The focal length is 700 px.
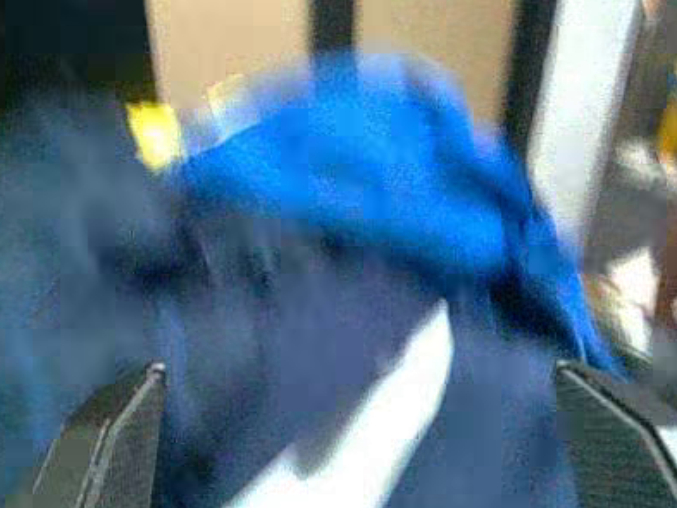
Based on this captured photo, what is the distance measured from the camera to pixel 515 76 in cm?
108.1

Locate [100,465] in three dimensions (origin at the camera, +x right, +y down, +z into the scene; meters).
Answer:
(-0.028, 0.025, 0.078)

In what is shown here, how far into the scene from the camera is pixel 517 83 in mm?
1084

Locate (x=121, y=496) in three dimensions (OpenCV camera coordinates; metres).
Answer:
(-0.027, 0.030, 0.082)

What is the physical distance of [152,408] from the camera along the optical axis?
100mm

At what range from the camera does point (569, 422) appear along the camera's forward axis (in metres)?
0.11

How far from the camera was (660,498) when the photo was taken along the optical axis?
0.265 feet

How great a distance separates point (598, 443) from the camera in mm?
97

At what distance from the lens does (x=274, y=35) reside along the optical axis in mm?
852

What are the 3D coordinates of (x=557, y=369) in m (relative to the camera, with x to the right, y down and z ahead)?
(0.034, 0.018, 0.112)

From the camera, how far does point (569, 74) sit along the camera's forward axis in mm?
1111

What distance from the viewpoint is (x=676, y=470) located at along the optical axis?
0.08m
